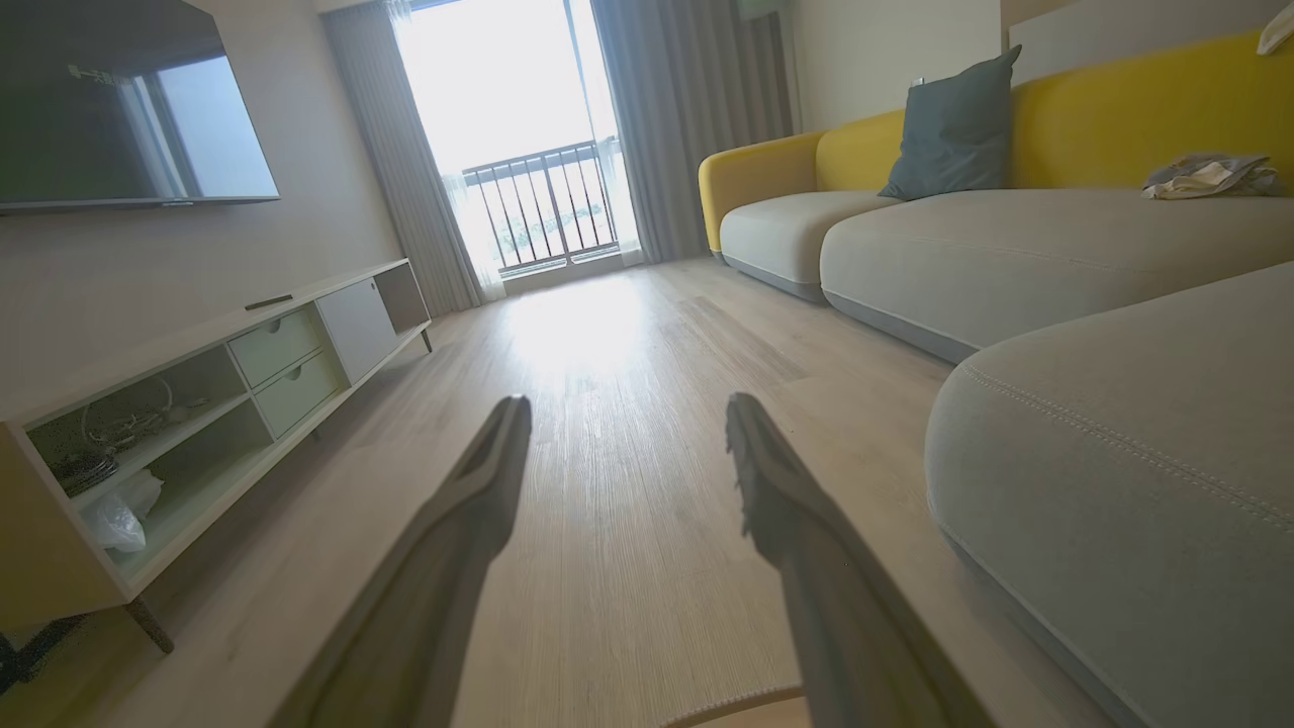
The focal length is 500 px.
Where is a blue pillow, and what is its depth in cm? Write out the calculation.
Pixel: (954, 158)
Edge pixels: (904, 117), (1011, 127)
Apparent size = sqrt((1011 - 904)**2 + (127 - 117)**2) = 107 px
Real size ~ 34.8 cm
Depth = focal length * real size / apparent size = 500 * 34.8 / 107 = 162.6 cm
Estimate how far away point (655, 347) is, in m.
1.814
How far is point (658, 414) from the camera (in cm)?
133.4
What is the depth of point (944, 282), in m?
1.111
